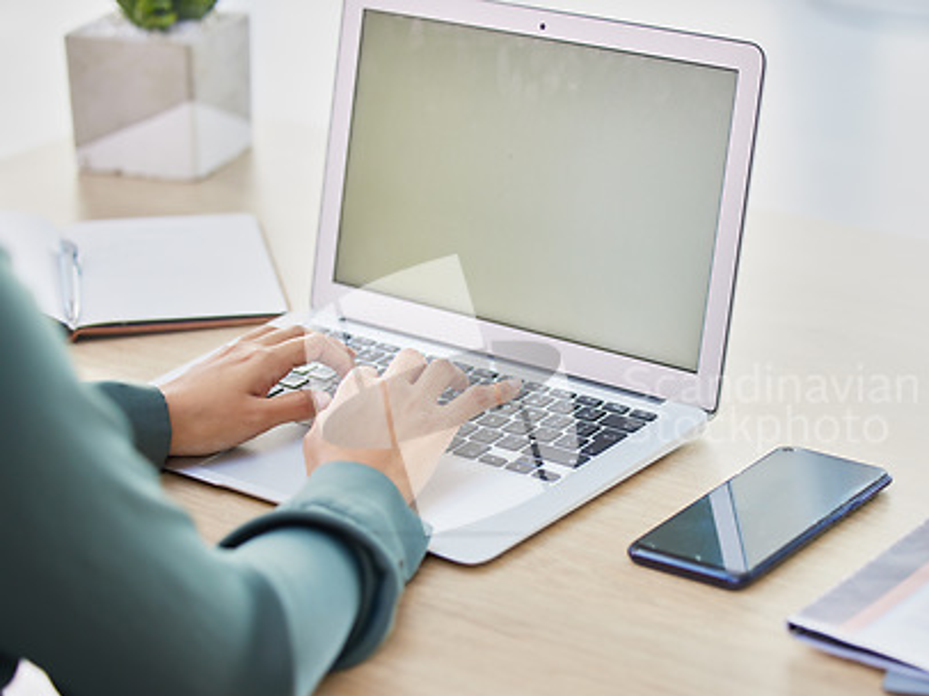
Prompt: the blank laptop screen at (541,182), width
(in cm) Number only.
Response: 26.0

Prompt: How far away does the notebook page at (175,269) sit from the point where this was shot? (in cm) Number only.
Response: 158.4

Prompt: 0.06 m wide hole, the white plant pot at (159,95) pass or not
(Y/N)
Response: N

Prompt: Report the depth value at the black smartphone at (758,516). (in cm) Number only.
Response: 125.1

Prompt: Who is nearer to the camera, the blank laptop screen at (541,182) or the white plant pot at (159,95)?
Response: blank laptop screen

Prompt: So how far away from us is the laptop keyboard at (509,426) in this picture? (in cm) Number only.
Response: 132.8

